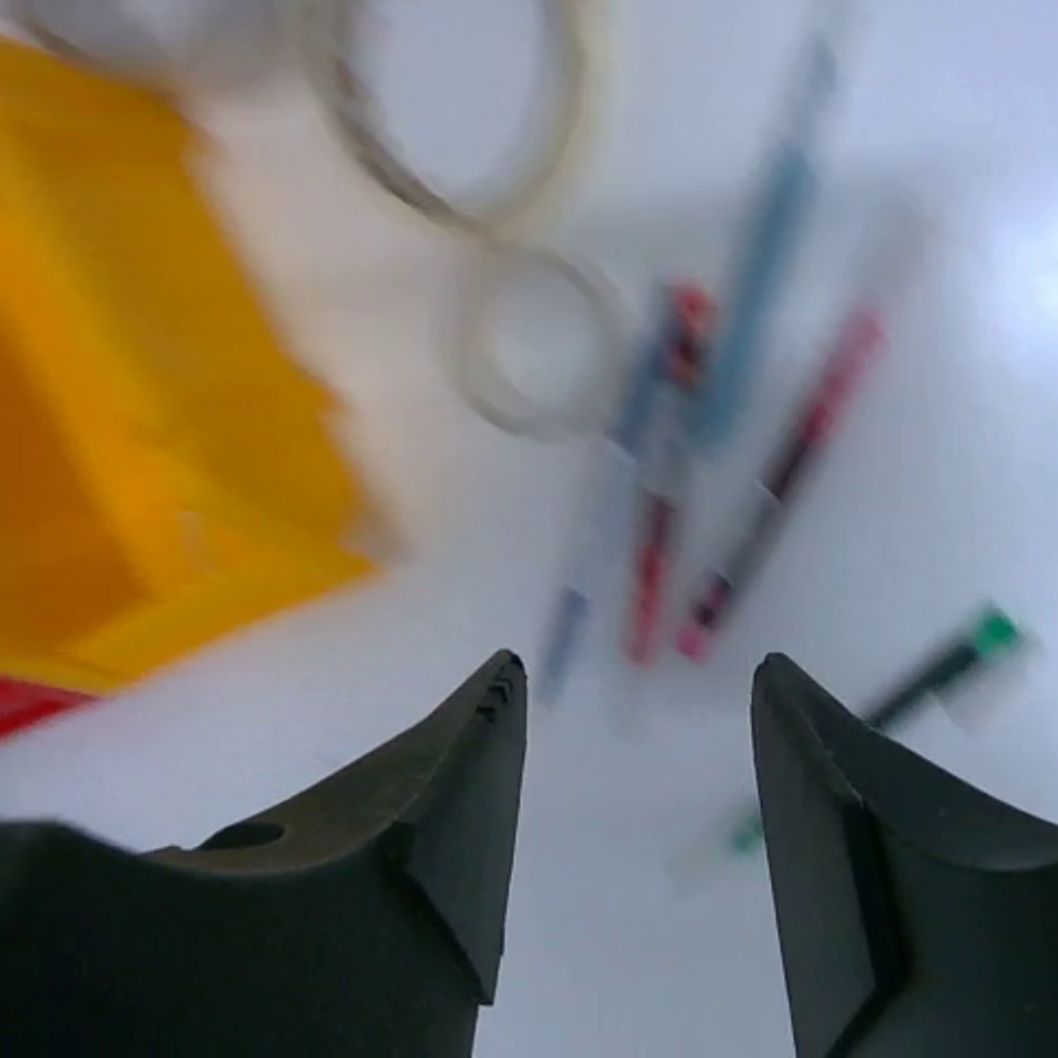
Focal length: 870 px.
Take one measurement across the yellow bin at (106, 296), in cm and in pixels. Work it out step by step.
Physical size ≈ 17.6 cm
Edges: (152, 95), (152, 666)
Size in the image = 666 - 95 = 571 px
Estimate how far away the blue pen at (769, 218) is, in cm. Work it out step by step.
Physical size ≈ 1.5 cm
Edges: (749, 211), (803, 230)
Size in the image = sqrt((803 - 749)^2 + (230 - 211)^2) = 57 px
Depth = focal length * physical size / size in the image = 870 * 1.5 / 57 = 22.9 cm
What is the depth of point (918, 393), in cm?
23.2
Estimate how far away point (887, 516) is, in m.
0.243
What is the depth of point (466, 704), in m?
0.114
